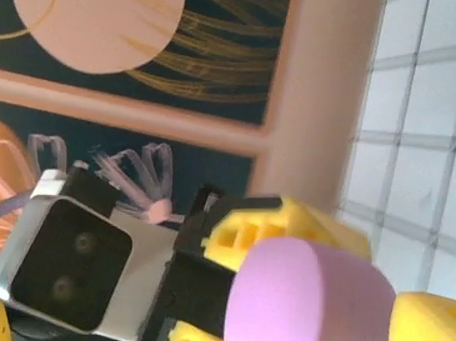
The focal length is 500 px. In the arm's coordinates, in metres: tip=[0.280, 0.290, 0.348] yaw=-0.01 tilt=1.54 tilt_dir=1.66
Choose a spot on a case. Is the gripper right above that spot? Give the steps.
Case: pixel (312, 327)
Going straight down, the gripper lands: right of the image
Offset right in the image ≈ -0.004 m
Offset up in the image ≈ 0.008 m
Image right, in the arm's axes = (cos(yaw), sin(yaw)) = (cos(-0.01), sin(-0.01)) = (1.000, -0.010)
Image up, in the arm's axes = (-sin(yaw), cos(yaw)) = (0.010, 1.000)
Move = offset right × image right + offset up × image up = -0.004 × (1.000, -0.010) + 0.008 × (0.010, 1.000) = (-0.004, 0.008) m
New position = tip + move = (0.280, 0.290) + (-0.004, 0.008) = (0.276, 0.298) m
Distance to move = √((-0.004)² + 0.008²) = 0.009 m
Lined up (within 0.02 m)? 0.009 < 0.02, so yes
